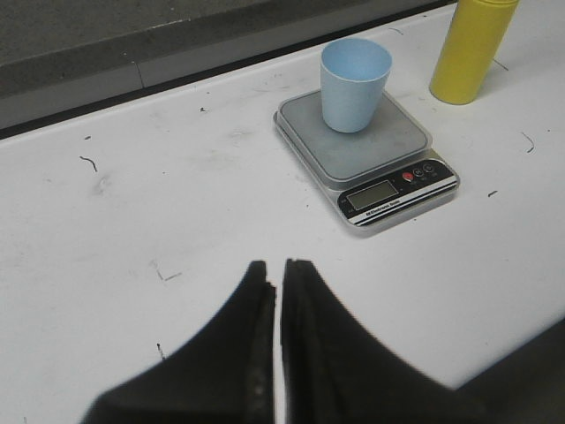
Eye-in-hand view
A grasp on the cup requires a jaw opening of about 0.07m.
End to end, the cup spans about 0.10m.
